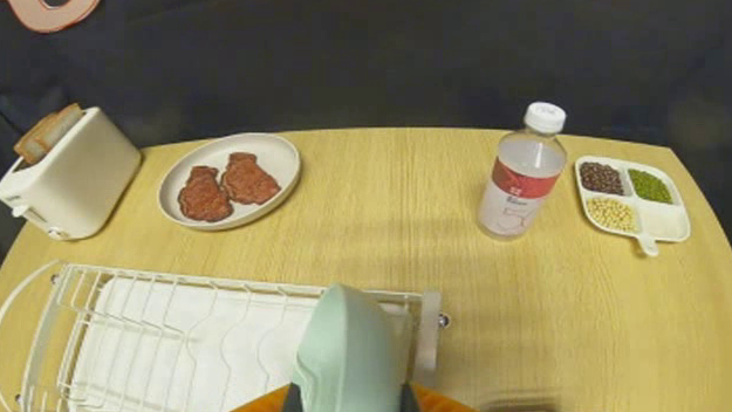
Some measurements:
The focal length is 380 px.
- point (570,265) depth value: 37.7 cm
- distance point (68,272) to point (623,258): 67.1 cm
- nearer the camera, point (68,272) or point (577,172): point (68,272)
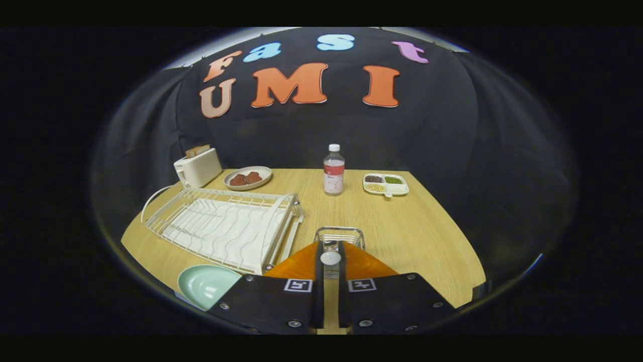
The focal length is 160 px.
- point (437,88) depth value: 51.2 cm
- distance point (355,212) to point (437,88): 78.3 cm
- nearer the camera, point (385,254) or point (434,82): point (385,254)
